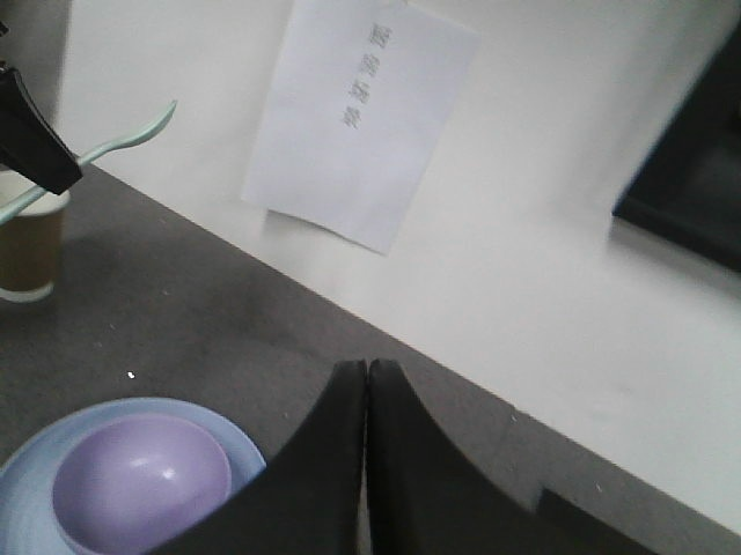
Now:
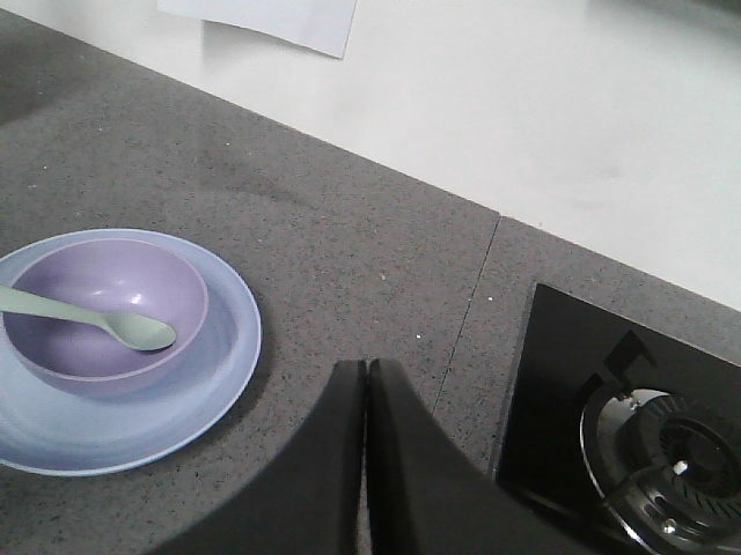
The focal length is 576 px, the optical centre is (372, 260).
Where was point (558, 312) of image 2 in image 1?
[561, 525]
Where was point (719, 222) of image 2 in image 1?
[724, 451]
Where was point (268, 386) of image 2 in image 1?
out of view
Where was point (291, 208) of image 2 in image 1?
[319, 384]
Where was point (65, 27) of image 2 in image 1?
[152, 193]
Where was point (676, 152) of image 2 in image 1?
[681, 379]
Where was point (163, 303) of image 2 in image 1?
[190, 478]
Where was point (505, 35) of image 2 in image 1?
[524, 256]
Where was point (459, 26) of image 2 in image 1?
[484, 243]
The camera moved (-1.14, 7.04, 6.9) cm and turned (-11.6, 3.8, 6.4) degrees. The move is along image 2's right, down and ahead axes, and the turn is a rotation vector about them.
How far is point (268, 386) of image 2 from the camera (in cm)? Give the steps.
In image 1: out of view, so can't triangulate
Estimated depth ≈ 44.4 cm
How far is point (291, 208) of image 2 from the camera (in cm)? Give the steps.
In image 1: (319, 384)
Lens distortion: small
With the camera's turn undone = (319, 384) rotated by (11.6, -3.8, -6.4) degrees = (289, 273)
Disparity in y = 273 − 208 = 65 px
Pixels from centre = 273 − 260 = 13 px
Depth = (focal length × move down − pixels from centre × move ahead) ÷ disparity = (576 × 7.04 − 13 × 6.9) ÷ 65 = (4055.04 − 89.7) ÷ 65 = 3965.34 ÷ 65 = 61.0 cm
